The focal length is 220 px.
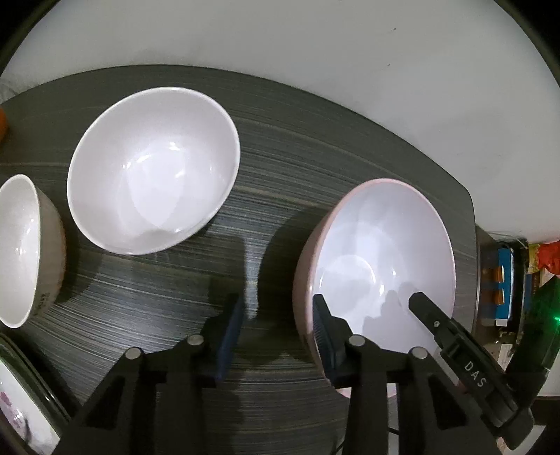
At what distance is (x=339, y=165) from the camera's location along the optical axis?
19.6 centimetres

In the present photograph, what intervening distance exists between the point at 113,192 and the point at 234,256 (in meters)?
0.102

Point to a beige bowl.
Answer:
[27,248]

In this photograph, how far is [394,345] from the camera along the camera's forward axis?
0.138 metres

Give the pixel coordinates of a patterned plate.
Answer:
(21, 402)

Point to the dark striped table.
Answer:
(280, 168)

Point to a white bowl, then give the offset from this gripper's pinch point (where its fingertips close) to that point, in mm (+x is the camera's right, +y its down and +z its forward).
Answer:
(153, 168), offset (-91, -88, 3)

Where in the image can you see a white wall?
(315,46)

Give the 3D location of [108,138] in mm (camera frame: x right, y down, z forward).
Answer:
(-107, -64, 93)

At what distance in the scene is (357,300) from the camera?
0.157m

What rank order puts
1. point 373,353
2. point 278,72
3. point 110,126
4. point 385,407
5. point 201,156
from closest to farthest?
1. point 385,407
2. point 373,353
3. point 110,126
4. point 201,156
5. point 278,72

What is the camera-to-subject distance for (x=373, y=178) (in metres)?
0.209

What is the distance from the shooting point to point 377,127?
0.229 meters

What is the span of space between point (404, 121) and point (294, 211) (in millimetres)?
200

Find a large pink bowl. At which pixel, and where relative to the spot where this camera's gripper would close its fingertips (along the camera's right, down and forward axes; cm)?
(381, 259), offset (8.4, -2.0, 3.0)

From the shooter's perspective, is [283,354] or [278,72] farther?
[278,72]

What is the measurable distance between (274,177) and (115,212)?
0.413 ft

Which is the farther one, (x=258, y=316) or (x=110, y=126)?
(x=258, y=316)

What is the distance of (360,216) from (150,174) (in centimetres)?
15.4

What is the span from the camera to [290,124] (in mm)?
185

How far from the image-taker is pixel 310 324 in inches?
3.53

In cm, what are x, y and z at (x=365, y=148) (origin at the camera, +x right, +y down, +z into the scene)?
(9.8, -10.3, 21.3)

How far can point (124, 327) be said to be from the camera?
118 millimetres
